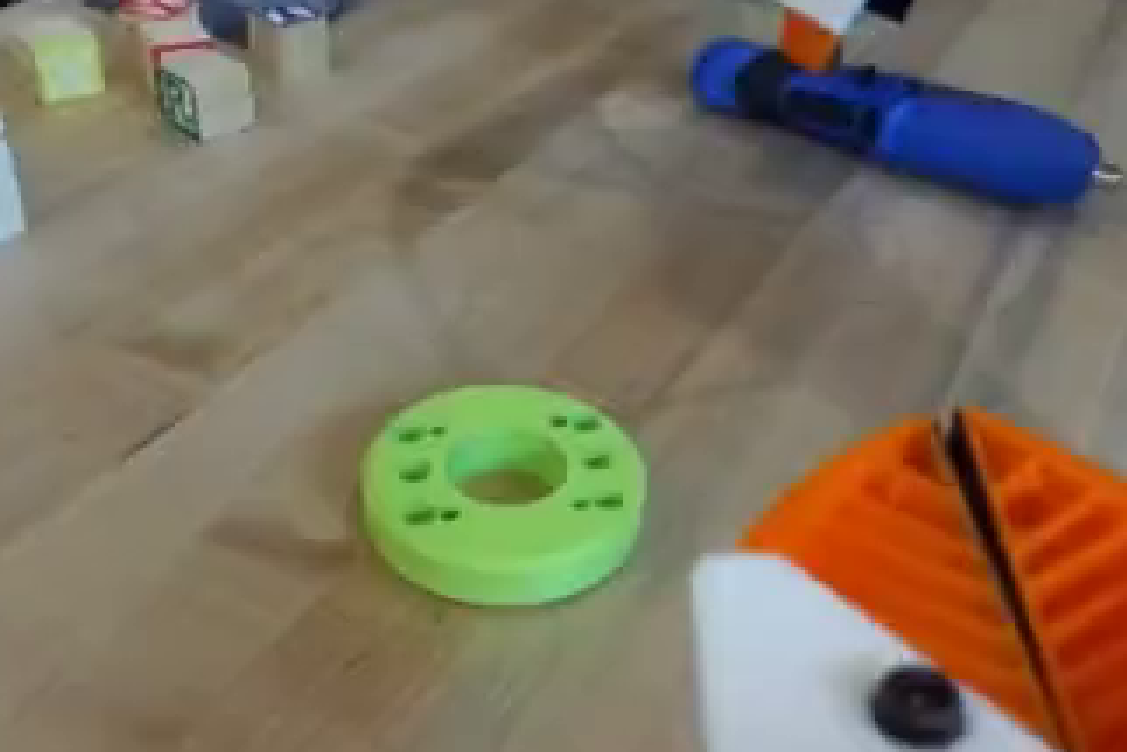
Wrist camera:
> Across, is the lime-green disc bigger than 0.2 m?
no
> Where along the depth axis is the lime-green disc, counting from the camera?
approx. 0.413 m
